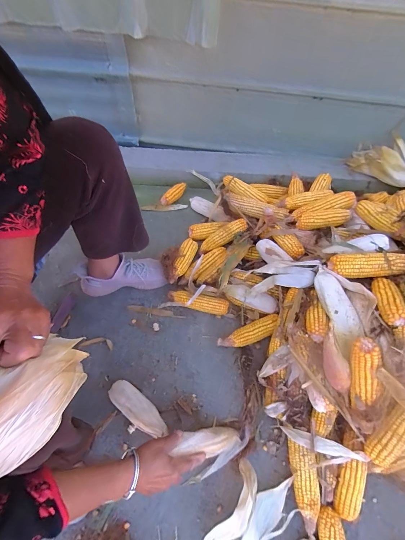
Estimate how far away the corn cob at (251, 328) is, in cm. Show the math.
Opposite edges: (217, 344), (278, 316)
Real span ≈ 17.8 cm
Span in pixels = √((278 − 217)² + (344 − 316)²) = 67 px
Focal length ≈ 270 px
Depth = focal length × real span ÷ span in pixels = 270 × 17.8 ÷ 67 = 71.7 cm
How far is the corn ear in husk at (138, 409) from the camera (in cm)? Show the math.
Opposite edges: (112, 383), (165, 436)
Real span ≈ 16.8 cm
Span in pixels = √((165 − 112)² + (436 − 383)²) = 75 px
Depth = focal length × real span ÷ span in pixels = 270 × 16.8 ÷ 75 = 60.5 cm
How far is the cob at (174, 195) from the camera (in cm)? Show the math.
Opposite edges: (162, 205), (185, 182)
Real span ≈ 11.3 cm
Span in pixels = √((185 − 162)² + (205 − 182)²) = 33 px
Depth = focal length × real span ÷ span in pixels = 270 × 11.3 ÷ 33 = 92.5 cm
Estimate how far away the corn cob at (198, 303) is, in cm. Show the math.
Opposite edges: (168, 295), (228, 308)
Real span ≈ 17.0 cm
Span in pixels = √((228 − 168)² + (308 − 295)²) = 61 px
Depth = focal length × real span ÷ span in pixels = 270 × 17.0 ÷ 61 = 75.2 cm
